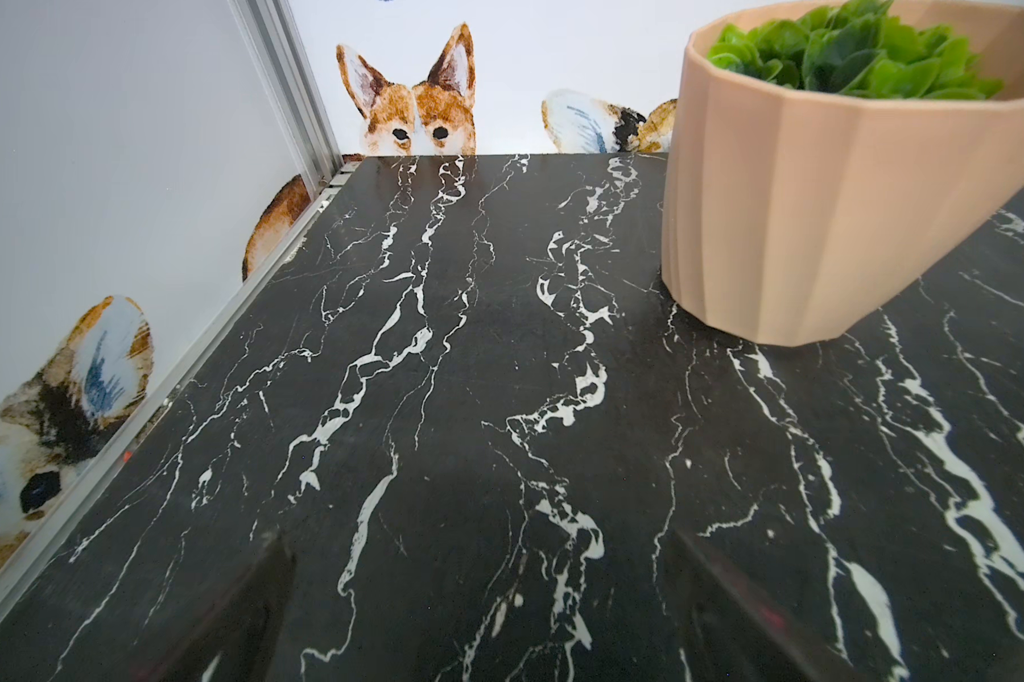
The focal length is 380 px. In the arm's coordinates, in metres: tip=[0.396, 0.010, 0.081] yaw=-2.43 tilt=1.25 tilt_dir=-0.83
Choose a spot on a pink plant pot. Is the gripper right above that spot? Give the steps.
Pink plant pot: pixel (804, 225)
Spot straight below the gripper: (498, 612)
Offset right in the picture ≈ 0.129 m
Offset up in the picture ≈ 0.103 m
Picture right, in the arm's axes = (cos(yaw), sin(yaw)) = (cos(-2.43), sin(-2.43)) = (-0.757, -0.653)
Picture up, in the arm's axes = (-sin(yaw), cos(yaw)) = (0.653, -0.757)
Move = offset right * picture right + offset up * picture up = 0.129 * (-0.757, -0.653) + 0.103 * (0.653, -0.757) = (-0.030, -0.162) m
Goal = tip + move = (0.396, 0.010) + (-0.030, -0.162) = (0.366, -0.152) m
Length of the move = sqrt((-0.030)^2 + (-0.162)^2) = 0.165 m
Lined up (within 0.02 m)? 0.165 >= 0.02, so no
